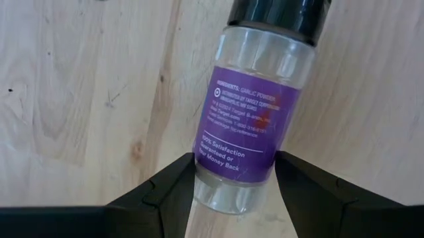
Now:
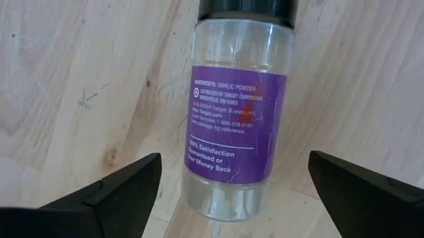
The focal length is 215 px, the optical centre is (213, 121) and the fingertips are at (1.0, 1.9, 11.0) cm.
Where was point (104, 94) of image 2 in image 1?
[125, 94]
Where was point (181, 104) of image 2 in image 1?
[194, 93]
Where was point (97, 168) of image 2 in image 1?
[127, 162]
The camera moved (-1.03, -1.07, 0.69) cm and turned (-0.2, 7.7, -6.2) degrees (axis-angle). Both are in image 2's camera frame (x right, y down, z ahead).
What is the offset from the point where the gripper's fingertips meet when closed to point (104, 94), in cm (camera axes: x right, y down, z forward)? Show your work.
Same point in image 1: (125, 94)
Lens distortion: small
Corrected for the turn = (125, 94) rotated by (0.2, -7.7, 6.2) degrees = (93, 80)
Shift in y = 80 - 94 = -14 px
Pixels from centre = 80 - 121 = -41 px
Depth = (focal length * move down - pixels from centre * move ahead) / shift = (215 * (-1.07) - (-41) * 0.69) / (-14) = (-230.05 - (-28.29)) / (-14) = -201.76 / (-14) = 14.4 cm
Right of the camera = (x - centre x) * depth / focal length = (104 - 213) * 14.4 / 215 = -7.3 cm
Down from the camera = (y - centre y) * depth / focal length = (94 - 121) * 14.4 / 215 = -1.8 cm
Offset = (right, down, depth) - fingertips = (-7.3, -1.8, 14.4) - (1.0, 1.9, 11.0) = (-8.3, -3.7, 3.4) cm
Between the fingers? no
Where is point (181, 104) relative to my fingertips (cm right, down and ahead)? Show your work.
Same point in image 1: (194, 93)
Lens distortion: small
Corrected for the turn = (194, 93) rotated by (0.2, -7.7, 6.2) degrees = (168, 88)
Shift in y = 88 - 104 = -16 px
Pixels from centre = 88 - 121 = -33 px
Depth = (focal length * move down - pixels from centre * move ahead) / shift = (215 * (-1.07) - (-33) * 0.69) / (-16) = (-230.05 - (-22.77)) / (-16) = -207.28 / (-16) = 13.0 cm
Right of the camera = (x - centre x) * depth / focal length = (181 - 213) * 13.0 / 215 = -1.9 cm
Down from the camera = (y - centre y) * depth / focal length = (104 - 121) * 13.0 / 215 = -1.0 cm
Offset = (right, down, depth) - fingertips = (-1.9, -1.0, 13.0) - (1.0, 1.9, 11.0) = (-2.9, -2.9, 2.0) cm
Between the fingers? no
